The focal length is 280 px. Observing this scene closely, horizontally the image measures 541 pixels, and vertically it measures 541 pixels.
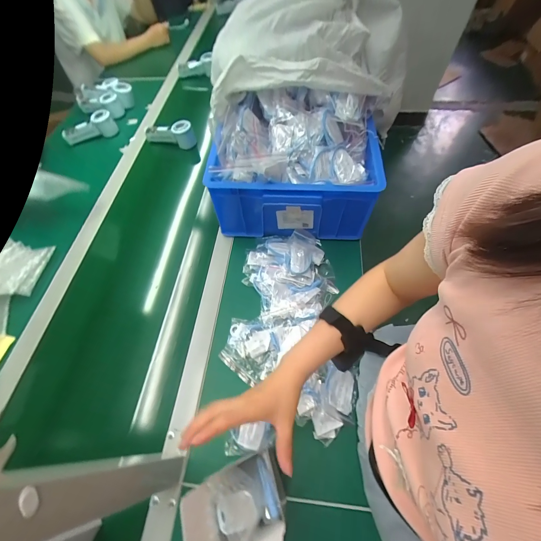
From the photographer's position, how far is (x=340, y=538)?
0.440m

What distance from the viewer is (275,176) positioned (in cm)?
52.1

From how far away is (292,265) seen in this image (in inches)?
22.75

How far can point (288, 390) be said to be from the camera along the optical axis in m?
0.338

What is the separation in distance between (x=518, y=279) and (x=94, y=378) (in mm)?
1027

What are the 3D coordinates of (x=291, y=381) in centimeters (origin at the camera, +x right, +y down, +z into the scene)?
(2.6, 13.7, 34.5)

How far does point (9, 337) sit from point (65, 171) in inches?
22.56

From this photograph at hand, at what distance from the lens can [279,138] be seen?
0.570m

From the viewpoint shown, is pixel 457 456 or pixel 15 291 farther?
pixel 15 291

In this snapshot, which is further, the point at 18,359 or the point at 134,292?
the point at 134,292

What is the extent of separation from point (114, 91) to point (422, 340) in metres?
1.119

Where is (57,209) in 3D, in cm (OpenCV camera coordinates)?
(-59.6, -17.1, 78.2)

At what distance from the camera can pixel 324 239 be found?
0.660 meters

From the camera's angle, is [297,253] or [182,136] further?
[182,136]

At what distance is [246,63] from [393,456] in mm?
640

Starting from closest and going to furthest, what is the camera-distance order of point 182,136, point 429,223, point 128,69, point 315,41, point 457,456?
point 457,456 → point 429,223 → point 315,41 → point 182,136 → point 128,69

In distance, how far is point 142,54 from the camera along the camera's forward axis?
3.967 ft

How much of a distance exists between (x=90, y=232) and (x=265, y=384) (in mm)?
583

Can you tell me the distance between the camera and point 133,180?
856mm

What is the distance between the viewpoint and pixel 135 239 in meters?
0.888

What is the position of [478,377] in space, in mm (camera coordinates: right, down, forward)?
(134, 69, 180)

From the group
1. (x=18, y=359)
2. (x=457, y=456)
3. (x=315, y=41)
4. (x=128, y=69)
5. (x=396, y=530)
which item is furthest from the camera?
(x=128, y=69)

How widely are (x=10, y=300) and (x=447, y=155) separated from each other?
8.889ft
